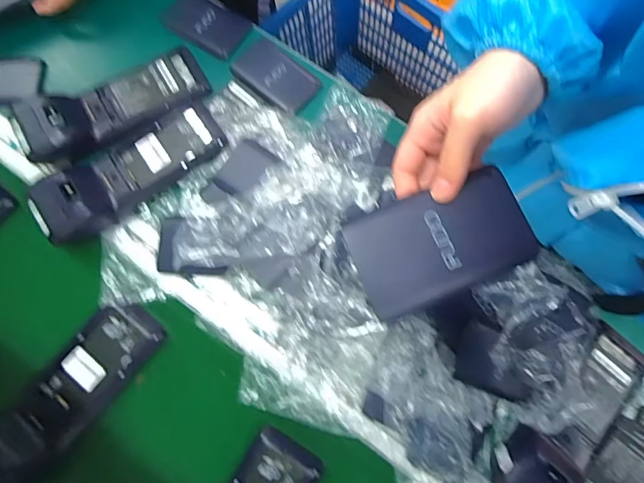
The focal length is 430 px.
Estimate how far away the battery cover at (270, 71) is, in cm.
58.1
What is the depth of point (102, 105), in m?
0.515
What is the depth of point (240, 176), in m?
0.516
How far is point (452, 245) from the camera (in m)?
0.268
